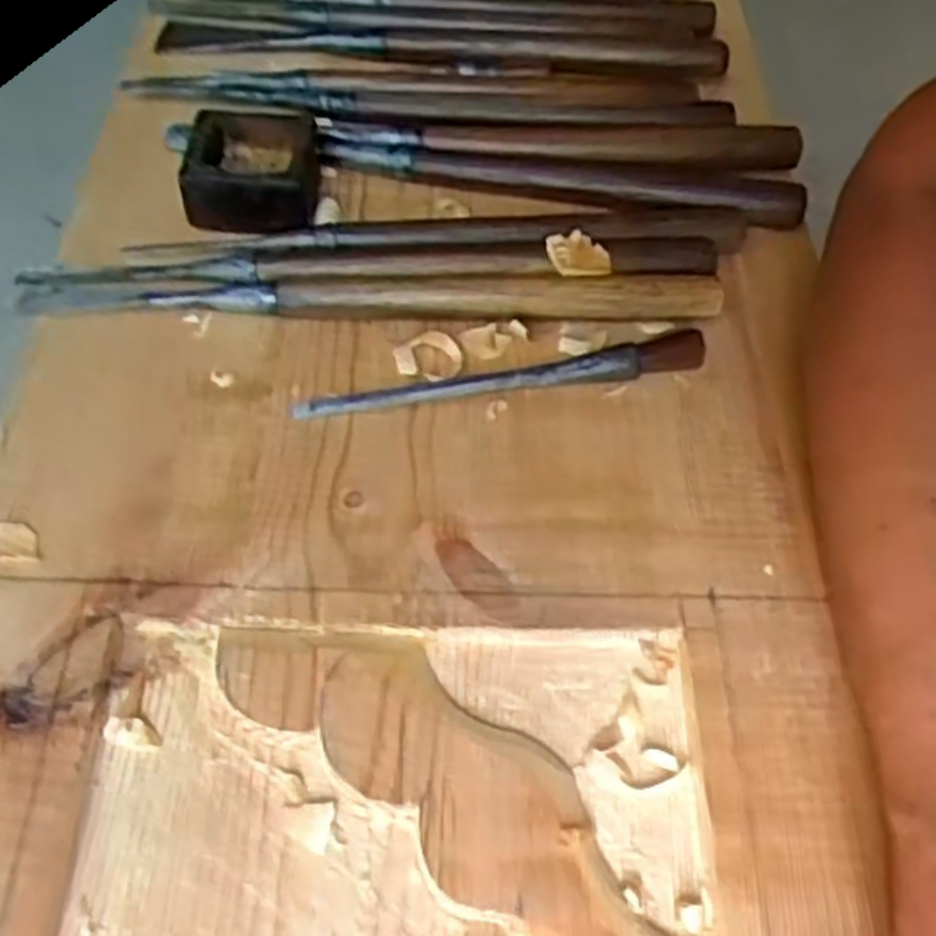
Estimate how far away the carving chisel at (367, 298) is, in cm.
36.4
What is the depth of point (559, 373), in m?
0.341
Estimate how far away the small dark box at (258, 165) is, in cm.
39.1
